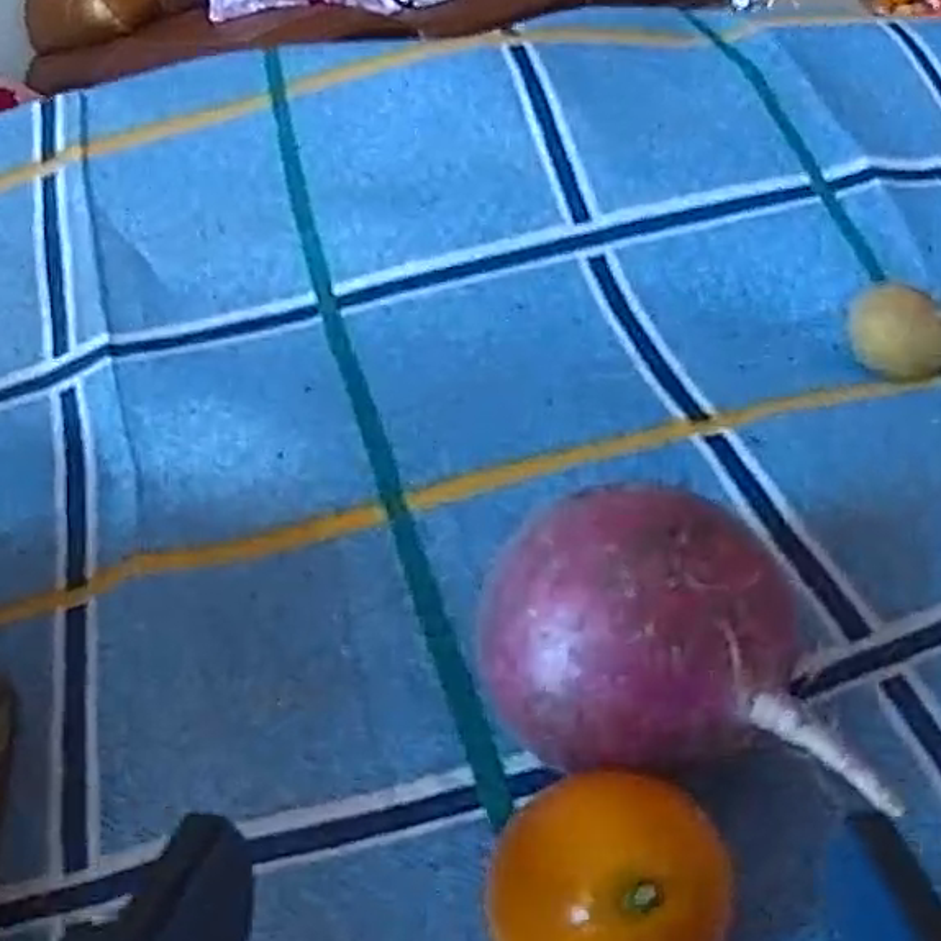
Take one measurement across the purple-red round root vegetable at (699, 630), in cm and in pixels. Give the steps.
True size ≈ 4.0 cm
Endpoints: (681, 766), (716, 506)
Apparent size = √((716 - 681)² + (766 - 506)²) = 262 px
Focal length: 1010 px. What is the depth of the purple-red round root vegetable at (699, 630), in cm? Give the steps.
Distance = focal length × true size / apparent size = 1010 × 4.0 / 262 = 15.4 cm
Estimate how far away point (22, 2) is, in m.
2.01
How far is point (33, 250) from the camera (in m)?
0.27
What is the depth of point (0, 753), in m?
0.18
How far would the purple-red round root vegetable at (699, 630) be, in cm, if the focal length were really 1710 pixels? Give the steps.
Distance = focal length × true size / apparent size = 1710 × 4.0 / 262 = 26.1 cm
